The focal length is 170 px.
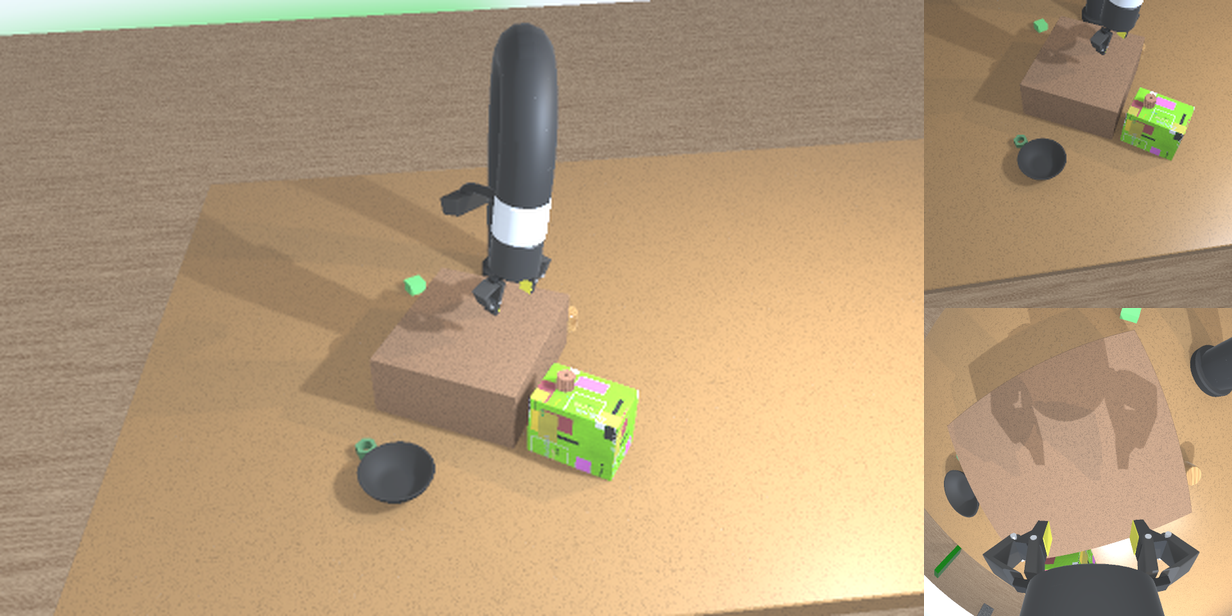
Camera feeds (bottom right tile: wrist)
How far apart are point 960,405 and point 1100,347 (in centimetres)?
27.4

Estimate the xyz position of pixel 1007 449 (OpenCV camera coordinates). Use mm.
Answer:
(-72, -13, 163)

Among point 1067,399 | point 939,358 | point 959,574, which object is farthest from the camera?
point 959,574

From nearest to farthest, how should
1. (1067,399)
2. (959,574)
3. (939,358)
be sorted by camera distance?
(1067,399), (939,358), (959,574)

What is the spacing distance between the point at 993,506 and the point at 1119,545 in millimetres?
232

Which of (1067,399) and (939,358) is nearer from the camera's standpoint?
(1067,399)

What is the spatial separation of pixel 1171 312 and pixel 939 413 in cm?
48.2

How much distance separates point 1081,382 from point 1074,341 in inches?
5.25

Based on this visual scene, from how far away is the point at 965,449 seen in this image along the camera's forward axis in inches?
6.68

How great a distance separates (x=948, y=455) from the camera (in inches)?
11.14

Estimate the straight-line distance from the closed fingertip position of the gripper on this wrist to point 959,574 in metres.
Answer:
2.738

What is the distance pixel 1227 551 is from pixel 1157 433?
428 mm

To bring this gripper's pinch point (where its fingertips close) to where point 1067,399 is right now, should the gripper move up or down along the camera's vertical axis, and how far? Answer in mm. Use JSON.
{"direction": "up", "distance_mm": 110}

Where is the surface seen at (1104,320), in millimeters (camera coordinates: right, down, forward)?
(37, -221, 197)

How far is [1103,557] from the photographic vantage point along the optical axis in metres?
0.296

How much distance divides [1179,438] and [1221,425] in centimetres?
9.3

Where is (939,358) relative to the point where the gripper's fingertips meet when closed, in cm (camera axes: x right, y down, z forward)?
(-32.4, -28.1, 11.1)

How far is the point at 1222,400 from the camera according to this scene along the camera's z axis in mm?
201

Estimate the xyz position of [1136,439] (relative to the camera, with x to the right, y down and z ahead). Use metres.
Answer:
(0.054, -0.020, 0.147)

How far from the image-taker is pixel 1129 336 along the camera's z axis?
0.124 m

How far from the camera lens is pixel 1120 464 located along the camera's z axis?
0.154 metres

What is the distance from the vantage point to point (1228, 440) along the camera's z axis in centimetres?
21.5

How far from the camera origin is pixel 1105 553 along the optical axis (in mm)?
293

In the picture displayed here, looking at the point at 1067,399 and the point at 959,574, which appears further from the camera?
the point at 959,574

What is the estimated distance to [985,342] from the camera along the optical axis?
222mm
